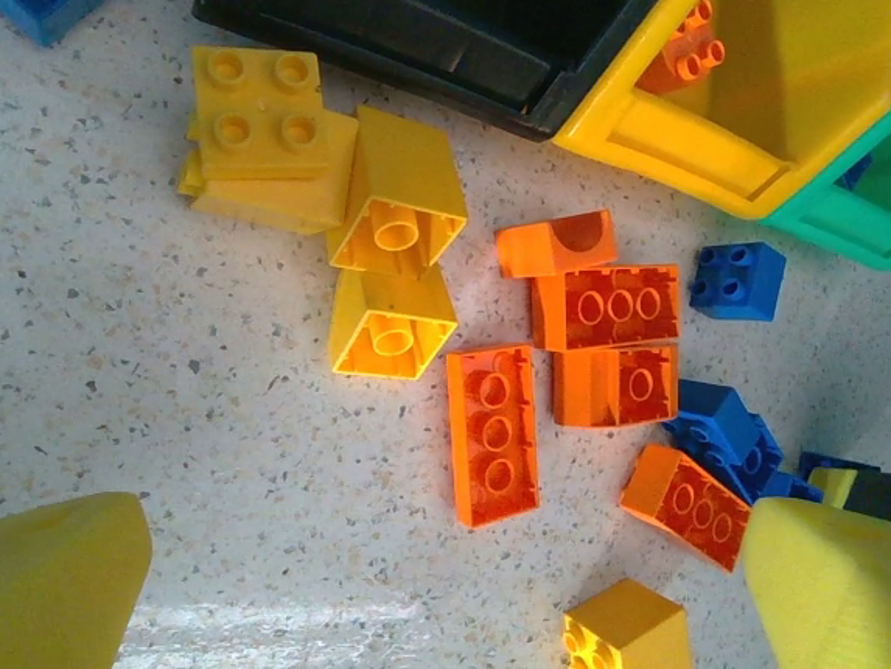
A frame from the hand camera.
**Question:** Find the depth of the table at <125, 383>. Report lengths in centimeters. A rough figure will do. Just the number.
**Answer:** 17

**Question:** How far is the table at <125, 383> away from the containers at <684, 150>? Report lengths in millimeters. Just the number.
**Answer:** 208

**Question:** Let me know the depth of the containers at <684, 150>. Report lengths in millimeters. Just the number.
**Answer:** 228

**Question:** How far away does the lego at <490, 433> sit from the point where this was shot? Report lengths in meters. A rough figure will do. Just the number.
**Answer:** 0.23

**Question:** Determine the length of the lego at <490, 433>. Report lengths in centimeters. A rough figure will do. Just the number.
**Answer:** 6

